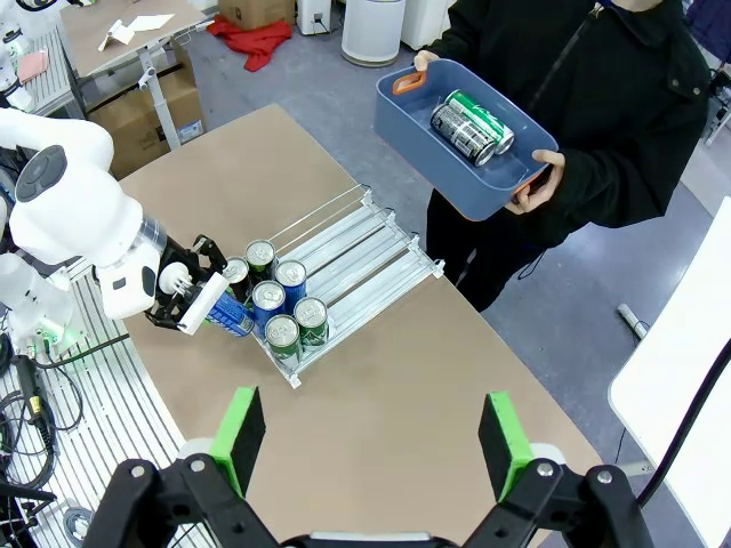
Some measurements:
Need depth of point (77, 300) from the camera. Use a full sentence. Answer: From the viewpoint of this photo, point (77, 300) is 87.7 centimetres away.
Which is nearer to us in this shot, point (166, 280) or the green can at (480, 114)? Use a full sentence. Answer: Of the two, point (166, 280) and the green can at (480, 114), the one nearest the camera is point (166, 280).
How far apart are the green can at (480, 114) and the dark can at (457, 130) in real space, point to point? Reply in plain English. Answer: Straight-line distance, the green can at (480, 114) to the dark can at (457, 130): 6.1 centimetres.
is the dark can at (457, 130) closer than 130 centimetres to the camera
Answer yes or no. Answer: yes
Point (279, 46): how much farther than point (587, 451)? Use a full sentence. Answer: The depth offset of point (279, 46) relative to point (587, 451) is 190.0 centimetres.
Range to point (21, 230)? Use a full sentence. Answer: The distance between the camera and point (21, 230) comes out to 32.5 centimetres.
